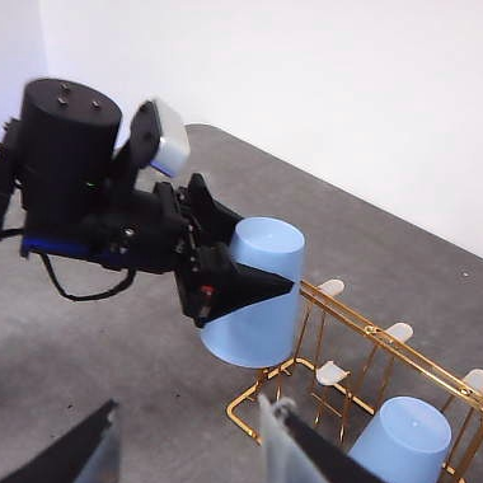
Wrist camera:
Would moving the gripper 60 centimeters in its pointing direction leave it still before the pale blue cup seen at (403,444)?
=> Nope
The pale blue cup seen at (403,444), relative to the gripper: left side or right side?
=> Right
